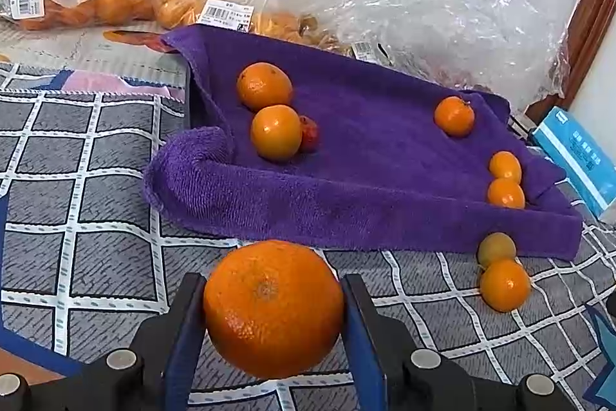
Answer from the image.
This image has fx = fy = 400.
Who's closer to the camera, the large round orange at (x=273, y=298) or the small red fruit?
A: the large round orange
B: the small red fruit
A
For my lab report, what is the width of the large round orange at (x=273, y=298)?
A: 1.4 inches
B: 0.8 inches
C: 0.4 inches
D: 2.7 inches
A
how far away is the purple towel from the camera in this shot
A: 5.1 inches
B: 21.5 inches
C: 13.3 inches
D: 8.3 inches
D
